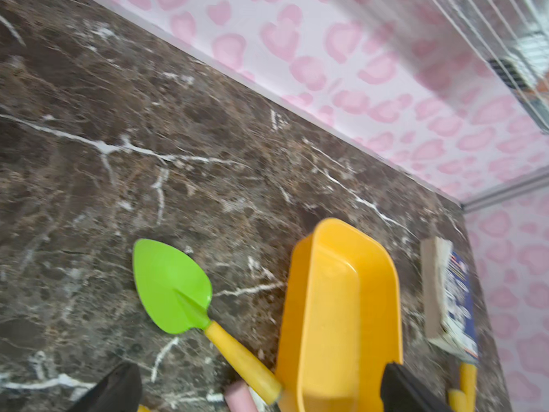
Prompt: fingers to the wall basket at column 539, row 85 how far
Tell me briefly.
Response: The wall basket at column 539, row 85 lies roughly 410 millimetres from the fingertips.

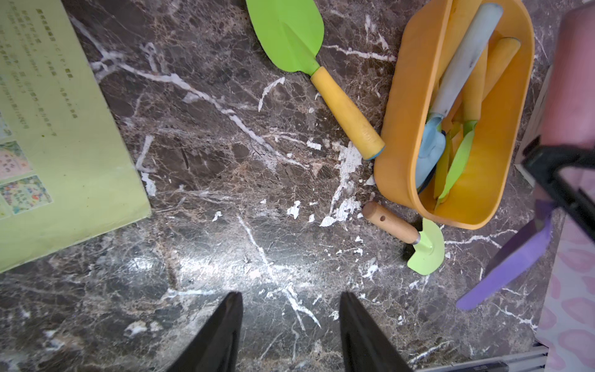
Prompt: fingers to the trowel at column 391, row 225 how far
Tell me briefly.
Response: The trowel at column 391, row 225 lies roughly 201 millimetres from the fingertips.

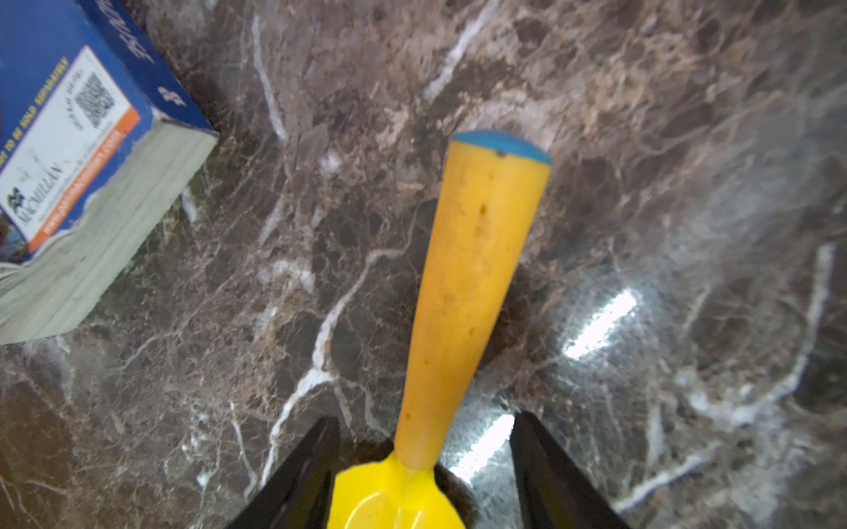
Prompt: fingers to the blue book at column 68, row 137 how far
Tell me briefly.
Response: The blue book at column 68, row 137 lies roughly 151 millimetres from the fingertips.

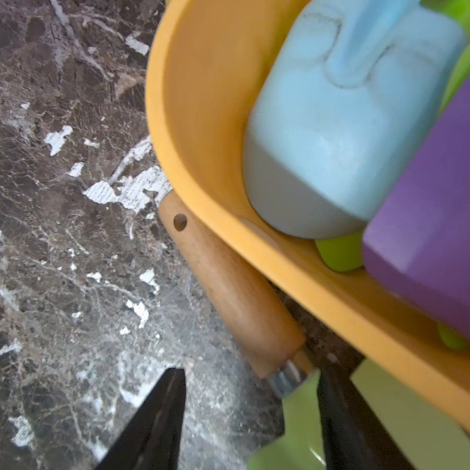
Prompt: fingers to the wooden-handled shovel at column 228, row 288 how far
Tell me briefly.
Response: The wooden-handled shovel at column 228, row 288 lies roughly 31 millimetres from the fingertips.

